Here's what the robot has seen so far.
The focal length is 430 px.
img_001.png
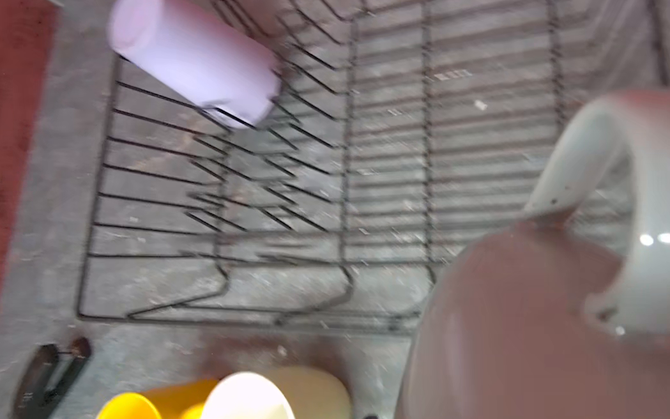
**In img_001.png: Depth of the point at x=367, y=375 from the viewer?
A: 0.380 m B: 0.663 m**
A: 0.380 m

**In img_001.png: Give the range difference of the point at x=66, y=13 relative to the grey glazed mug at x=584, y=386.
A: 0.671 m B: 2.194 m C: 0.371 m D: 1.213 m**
A: 0.671 m

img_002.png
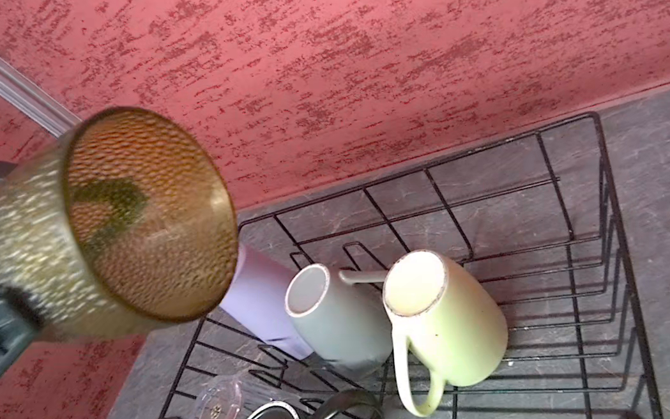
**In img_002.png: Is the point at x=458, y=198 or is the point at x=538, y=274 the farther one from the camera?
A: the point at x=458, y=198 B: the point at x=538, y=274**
A: the point at x=458, y=198

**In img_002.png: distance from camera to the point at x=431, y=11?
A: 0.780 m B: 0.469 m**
B: 0.469 m

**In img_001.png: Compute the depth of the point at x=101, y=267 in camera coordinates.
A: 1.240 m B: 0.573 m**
B: 0.573 m

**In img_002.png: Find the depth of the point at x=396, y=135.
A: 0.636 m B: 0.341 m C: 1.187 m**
A: 0.636 m

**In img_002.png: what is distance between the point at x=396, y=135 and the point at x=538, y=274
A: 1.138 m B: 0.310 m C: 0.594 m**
B: 0.310 m

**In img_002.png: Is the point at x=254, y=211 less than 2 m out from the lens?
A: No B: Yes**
B: Yes

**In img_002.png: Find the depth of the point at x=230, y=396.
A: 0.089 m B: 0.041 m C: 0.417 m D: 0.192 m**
C: 0.417 m

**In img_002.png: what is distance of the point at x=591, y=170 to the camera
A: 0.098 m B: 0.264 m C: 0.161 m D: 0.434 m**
D: 0.434 m

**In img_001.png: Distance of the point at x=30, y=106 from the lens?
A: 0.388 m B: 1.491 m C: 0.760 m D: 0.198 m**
C: 0.760 m

